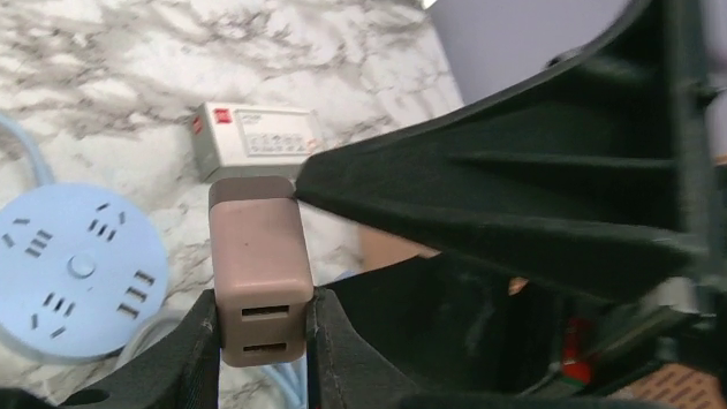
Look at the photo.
The estimated width of the plug at 260,269 is 25 mm.
The segment joining the round blue socket at 73,271 and the plug at 260,269 has a length of 202 mm.
Between the plug at 260,269 and the round blue socket at 73,271, the one closer to the camera is the plug.
